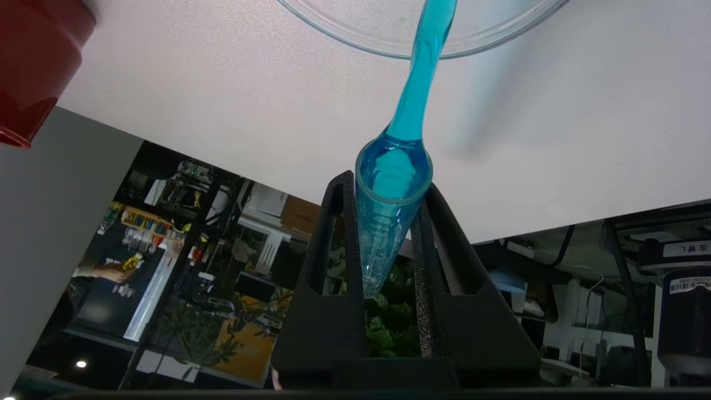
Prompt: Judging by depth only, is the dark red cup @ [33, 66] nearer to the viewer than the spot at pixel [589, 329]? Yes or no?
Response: Yes.

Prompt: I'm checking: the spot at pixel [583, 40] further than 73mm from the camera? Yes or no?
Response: Yes.

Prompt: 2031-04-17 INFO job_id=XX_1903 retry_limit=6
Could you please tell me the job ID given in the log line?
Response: The job ID is XX_1903.

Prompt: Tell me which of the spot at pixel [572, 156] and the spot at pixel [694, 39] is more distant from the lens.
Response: The spot at pixel [572, 156].

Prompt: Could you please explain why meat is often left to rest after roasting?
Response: Resting lets the juices settle, so less of them run out when the meat is cut.

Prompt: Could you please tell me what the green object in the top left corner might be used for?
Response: That object is red, not green.

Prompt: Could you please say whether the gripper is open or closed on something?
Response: The gripper is closed around a clear tube.

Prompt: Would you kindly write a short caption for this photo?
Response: Gripper holding a tube of blue liquid

